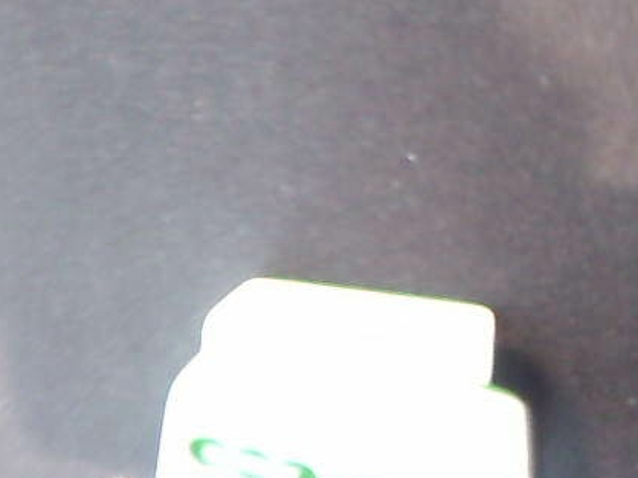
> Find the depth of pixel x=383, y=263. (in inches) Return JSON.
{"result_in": 4.7}
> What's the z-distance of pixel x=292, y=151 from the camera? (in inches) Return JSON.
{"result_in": 4.7}
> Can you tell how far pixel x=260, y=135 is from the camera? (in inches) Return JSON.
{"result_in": 4.7}
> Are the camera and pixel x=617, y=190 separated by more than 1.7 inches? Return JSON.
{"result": true}
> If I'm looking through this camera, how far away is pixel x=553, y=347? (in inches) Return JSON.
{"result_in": 4.6}
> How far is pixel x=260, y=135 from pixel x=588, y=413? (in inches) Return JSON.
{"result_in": 2.9}
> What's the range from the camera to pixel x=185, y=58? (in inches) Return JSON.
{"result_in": 4.8}
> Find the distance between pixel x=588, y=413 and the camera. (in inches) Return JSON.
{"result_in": 4.6}
